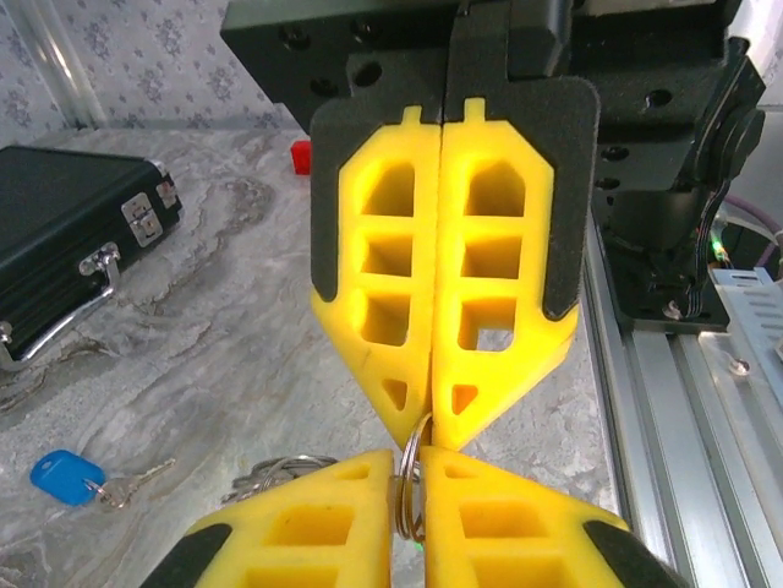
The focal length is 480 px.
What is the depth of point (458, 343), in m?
0.09
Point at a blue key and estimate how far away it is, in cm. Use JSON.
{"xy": [64, 474], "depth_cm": 26.3}
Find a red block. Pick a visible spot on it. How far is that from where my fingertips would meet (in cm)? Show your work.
Where the fingertips would meet: at (404, 475), depth: about 9.3 cm
Red block: at (300, 150), depth: about 51.0 cm
Ahead = object depth - fingertip depth = 51.0 - 9.3 = 41.7 cm
Right of the fingertips: about -10.5 cm
Down from the fingertips: about -18.9 cm
Distance = sqrt(ahead^2 + right^2 + down^2) = sqrt(41.7^2 + (-10.5)^2 + (-18.9)^2) = 47.0 cm
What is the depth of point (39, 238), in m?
0.34
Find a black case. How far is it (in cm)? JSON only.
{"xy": [69, 202], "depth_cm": 37.0}
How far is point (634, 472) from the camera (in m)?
0.25
